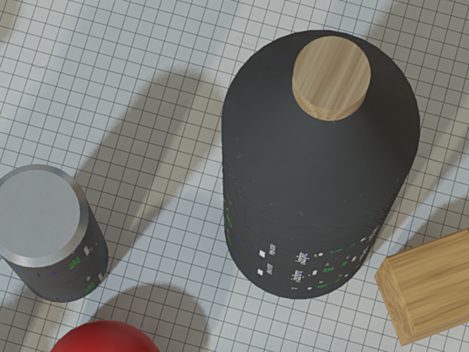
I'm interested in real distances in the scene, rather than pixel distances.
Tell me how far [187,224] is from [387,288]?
0.414ft

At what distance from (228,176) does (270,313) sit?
20.5 centimetres

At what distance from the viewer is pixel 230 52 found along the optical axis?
3.013 ft

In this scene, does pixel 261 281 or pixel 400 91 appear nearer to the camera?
pixel 400 91

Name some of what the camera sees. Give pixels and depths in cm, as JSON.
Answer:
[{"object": "can", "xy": [50, 233], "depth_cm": 75.7}]

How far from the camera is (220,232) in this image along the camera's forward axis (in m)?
0.894

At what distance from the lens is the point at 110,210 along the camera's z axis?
35.29 inches

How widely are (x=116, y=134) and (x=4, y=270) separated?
0.104 meters

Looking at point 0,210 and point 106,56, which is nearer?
point 0,210

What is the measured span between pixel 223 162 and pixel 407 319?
0.591ft

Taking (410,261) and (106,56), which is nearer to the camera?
(410,261)

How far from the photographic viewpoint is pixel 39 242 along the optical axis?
0.756m

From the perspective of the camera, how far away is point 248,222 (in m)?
0.726

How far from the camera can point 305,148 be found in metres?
0.624

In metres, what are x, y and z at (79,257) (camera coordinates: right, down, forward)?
(-0.080, 0.042, 0.783)

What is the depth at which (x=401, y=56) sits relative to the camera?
91.8cm

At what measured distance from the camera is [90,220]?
772 mm

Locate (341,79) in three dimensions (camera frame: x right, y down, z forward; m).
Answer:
(0.042, -0.038, 0.591)
